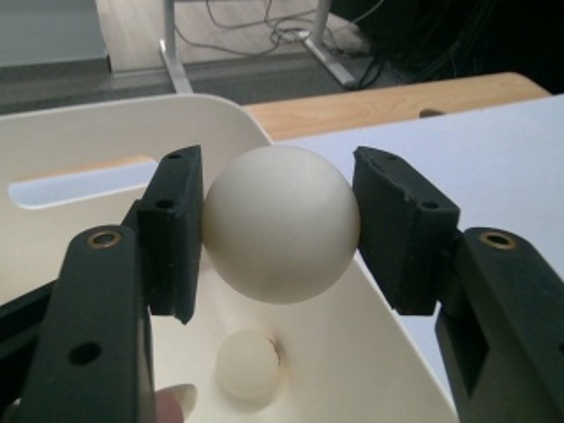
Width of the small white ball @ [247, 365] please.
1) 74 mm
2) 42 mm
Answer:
2)
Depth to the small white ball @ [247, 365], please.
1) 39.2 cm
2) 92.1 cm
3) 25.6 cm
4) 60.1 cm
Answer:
3)
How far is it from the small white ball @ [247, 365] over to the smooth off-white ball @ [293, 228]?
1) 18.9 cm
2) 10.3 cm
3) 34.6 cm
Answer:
1)
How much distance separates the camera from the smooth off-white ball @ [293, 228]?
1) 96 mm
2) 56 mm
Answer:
1)
